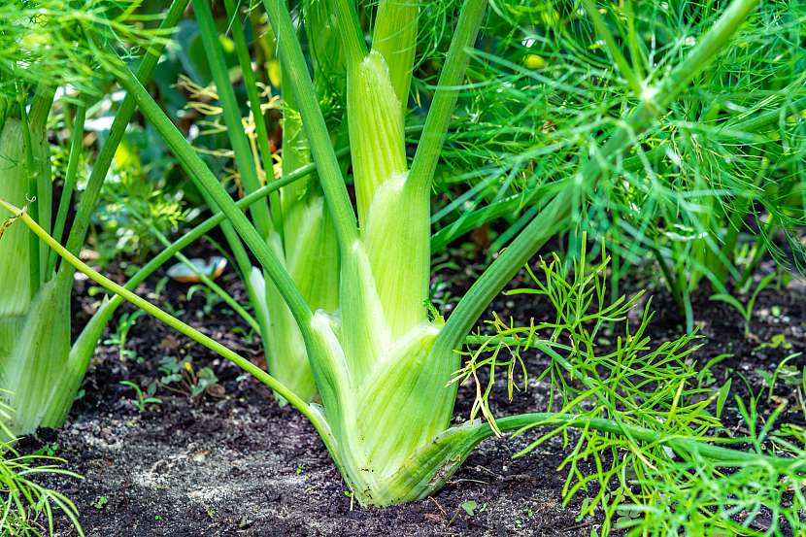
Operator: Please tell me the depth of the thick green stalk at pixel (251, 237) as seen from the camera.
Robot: about 70.9 cm
